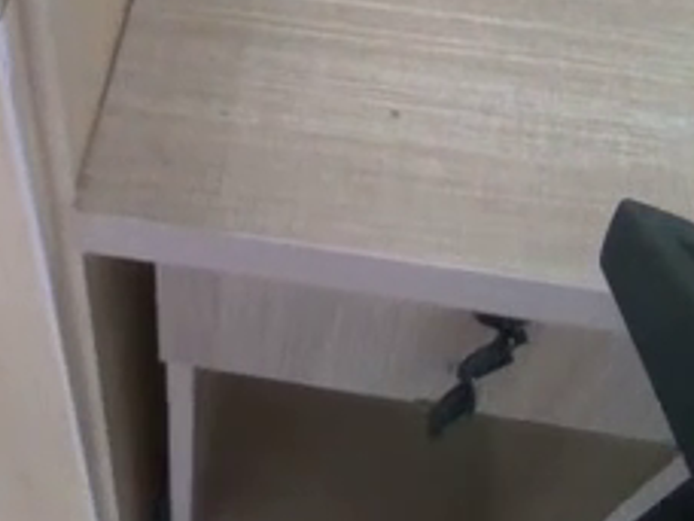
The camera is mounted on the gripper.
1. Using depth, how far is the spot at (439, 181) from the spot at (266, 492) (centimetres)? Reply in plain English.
Around 54.8 centimetres.
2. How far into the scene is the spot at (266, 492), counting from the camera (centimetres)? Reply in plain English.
That's 86.7 centimetres.
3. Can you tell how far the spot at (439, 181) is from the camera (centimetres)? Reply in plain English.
38.0 centimetres.
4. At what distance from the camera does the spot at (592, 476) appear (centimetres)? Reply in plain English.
The depth is 66.6 centimetres.
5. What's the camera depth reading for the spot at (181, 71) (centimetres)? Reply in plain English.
39.0 centimetres from the camera.
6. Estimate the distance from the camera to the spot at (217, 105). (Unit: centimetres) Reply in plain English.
The camera is 38.3 centimetres from the spot at (217, 105).
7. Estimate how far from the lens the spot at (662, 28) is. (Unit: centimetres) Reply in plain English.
44.0 centimetres or so.
